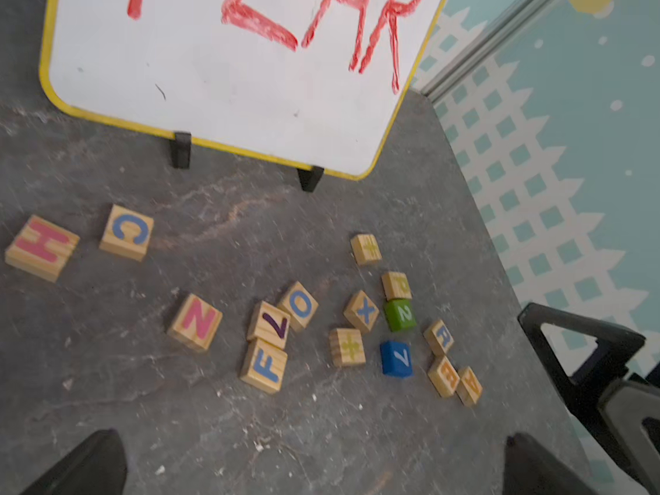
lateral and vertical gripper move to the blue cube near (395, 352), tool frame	3.5 inches right / 7.7 inches down
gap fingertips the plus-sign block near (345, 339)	11.1 inches
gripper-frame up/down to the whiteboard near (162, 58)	2.5 inches up
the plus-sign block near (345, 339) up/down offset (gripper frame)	6.4 inches down
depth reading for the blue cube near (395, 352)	15.9 inches
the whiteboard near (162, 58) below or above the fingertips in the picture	above
